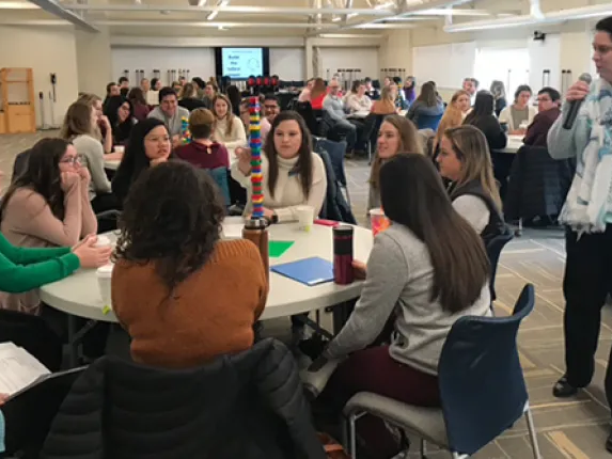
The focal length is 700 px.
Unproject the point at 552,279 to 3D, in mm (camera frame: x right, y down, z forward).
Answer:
(1634, 329, 4602)

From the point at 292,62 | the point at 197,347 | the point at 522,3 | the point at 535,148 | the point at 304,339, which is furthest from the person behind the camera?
the point at 292,62

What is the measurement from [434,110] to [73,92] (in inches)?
472

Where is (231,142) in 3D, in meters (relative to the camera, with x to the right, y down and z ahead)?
(-0.69, -0.80, 6.49)

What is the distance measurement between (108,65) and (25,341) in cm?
1734

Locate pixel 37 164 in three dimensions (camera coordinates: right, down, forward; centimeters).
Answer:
(-107, -26, 284)

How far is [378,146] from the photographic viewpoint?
3686 millimetres

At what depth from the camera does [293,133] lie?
11.5ft

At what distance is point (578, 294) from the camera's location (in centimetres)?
267

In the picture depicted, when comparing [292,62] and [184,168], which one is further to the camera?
[292,62]

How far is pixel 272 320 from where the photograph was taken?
12.6 feet

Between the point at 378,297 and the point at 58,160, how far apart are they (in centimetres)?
157

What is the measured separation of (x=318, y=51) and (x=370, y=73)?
5.69ft

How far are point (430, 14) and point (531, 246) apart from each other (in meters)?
9.48

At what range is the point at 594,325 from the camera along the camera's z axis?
8.89ft

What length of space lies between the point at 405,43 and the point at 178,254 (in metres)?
17.8

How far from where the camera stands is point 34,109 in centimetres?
1699

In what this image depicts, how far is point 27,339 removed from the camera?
2443 mm

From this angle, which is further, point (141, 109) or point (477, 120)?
point (141, 109)

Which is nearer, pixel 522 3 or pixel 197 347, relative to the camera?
pixel 197 347

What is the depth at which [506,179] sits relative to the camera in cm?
634

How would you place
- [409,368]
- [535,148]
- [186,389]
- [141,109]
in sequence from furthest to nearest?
[141,109], [535,148], [409,368], [186,389]

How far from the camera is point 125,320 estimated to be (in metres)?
1.71
